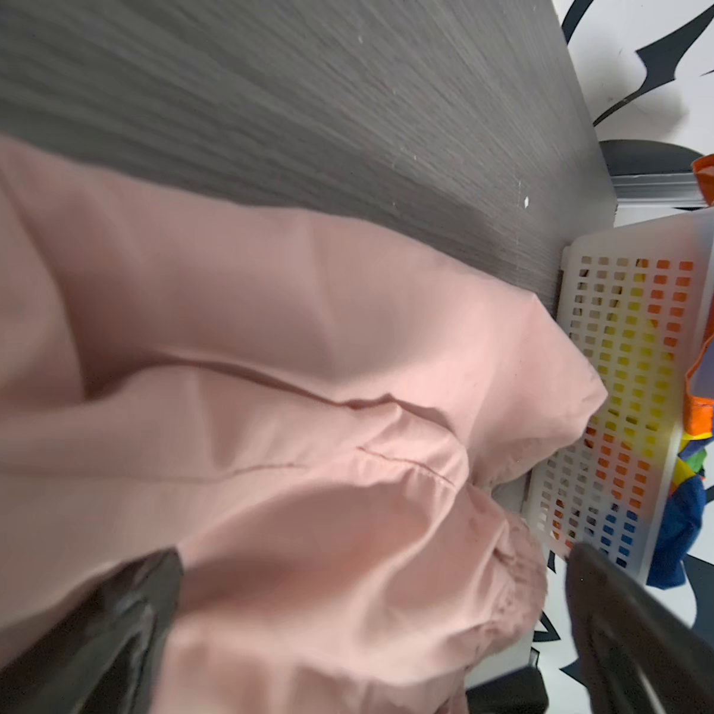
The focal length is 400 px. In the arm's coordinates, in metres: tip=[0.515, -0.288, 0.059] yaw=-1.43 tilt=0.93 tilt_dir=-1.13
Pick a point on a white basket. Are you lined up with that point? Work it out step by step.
White basket: pixel (613, 346)
Spot straight below the gripper: (271, 521)
Error right in the image ≈ 0.318 m
Error up in the image ≈ -0.006 m (measured parallel to the ground, though from here the point appears above the landing spot)
Image right, in the arm's axes = (cos(yaw), sin(yaw)) = (cos(-1.43), sin(-1.43)) = (0.140, -0.990)
Image up, in the arm's axes = (-sin(yaw), cos(yaw)) = (0.990, 0.140)
Move = error right · image right + error up · image up = 0.318 · (0.140, -0.990) + (-0.006) · (0.990, 0.140) = (0.039, -0.316) m
Target = tip + move = (0.515, -0.288) + (0.039, -0.316) = (0.554, -0.604) m
Length of the move = √(0.039² + (-0.316)²) = 0.318 m
Lined up (within 0.02 m)? 0.318 ≥ 0.02, so no
